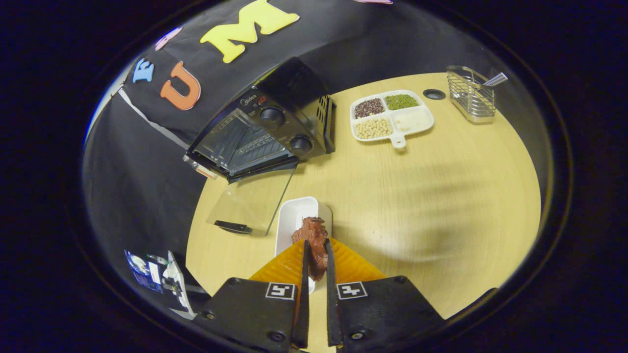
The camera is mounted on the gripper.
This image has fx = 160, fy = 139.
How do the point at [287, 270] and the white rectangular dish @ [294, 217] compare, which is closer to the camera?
the point at [287, 270]

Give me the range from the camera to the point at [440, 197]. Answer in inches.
6.7 in

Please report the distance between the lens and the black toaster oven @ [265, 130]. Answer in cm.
23.3 cm

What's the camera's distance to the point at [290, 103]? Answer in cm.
21.2 cm

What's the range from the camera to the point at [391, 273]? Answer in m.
0.151 m

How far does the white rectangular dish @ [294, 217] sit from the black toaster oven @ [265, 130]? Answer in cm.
16.7 cm

